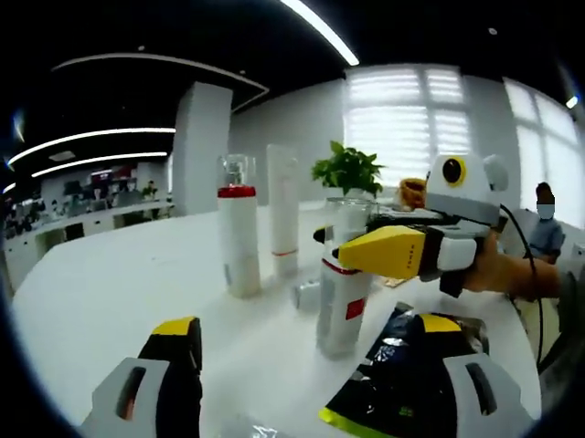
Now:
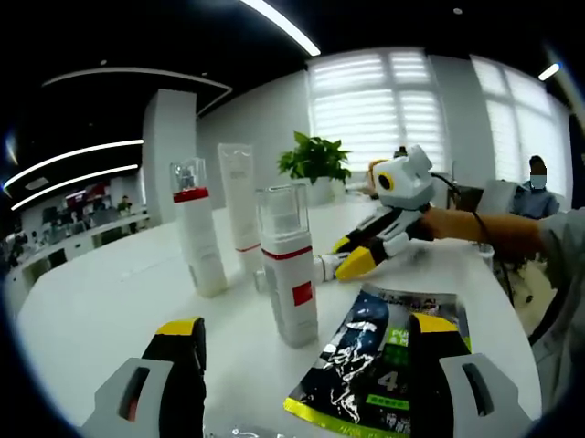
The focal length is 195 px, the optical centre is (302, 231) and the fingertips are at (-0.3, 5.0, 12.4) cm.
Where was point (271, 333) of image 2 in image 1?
[307, 343]
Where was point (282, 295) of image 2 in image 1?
[336, 309]
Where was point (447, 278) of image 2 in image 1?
[475, 306]
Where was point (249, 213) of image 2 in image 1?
[290, 219]
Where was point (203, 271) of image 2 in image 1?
[240, 272]
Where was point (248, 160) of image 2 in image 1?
[294, 164]
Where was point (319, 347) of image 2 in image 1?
[355, 360]
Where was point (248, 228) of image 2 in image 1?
[287, 233]
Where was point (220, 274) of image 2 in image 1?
[256, 276]
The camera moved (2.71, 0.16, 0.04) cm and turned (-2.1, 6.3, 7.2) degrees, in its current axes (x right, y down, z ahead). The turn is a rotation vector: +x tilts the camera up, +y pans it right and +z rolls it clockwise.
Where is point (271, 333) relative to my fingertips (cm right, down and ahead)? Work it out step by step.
In image 1: (307, 343)
Lens distortion: too large to triangulate
Depth by eye ≈ 15.4 cm
Right of the camera ≈ -2.7 cm
Down from the camera ≈ 9.1 cm
From the fingertips = (right, down, depth) − fingertips = (-2.7, 9.1, 15.4) − (-0.3, 5.0, 12.4) = (-2.4, 4.1, 3.0) cm
Would the fingertips close on that exact spot? no
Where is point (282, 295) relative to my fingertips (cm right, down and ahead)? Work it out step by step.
In image 1: (336, 309)
Lens distortion: small
Without the rotation = (336, 309) rotated by (2.1, -6.3, -7.2) degrees = (323, 296)
Parallax in x = 323 − 282 = 41 px
Pixels from centre = 323 − 302 = 21 px
Depth = (focal length × move right − pixels from centre × move ahead) / parallax = (195 × 2.71 − 21 × 0.04) / 41 = (528.45 − 0.84) / 41 = 527.61 / 41 = 12.9 cm
Right of the camera ≈ -1.3 cm
Down from the camera ≈ 4.4 cm
From the fingertips = (right, down, depth) − fingertips = (-1.3, 4.4, 12.9) − (-0.3, 5.0, 12.4) = (-1.0, -0.6, 0.5) cm
Would the fingertips close on that exact spot? yes
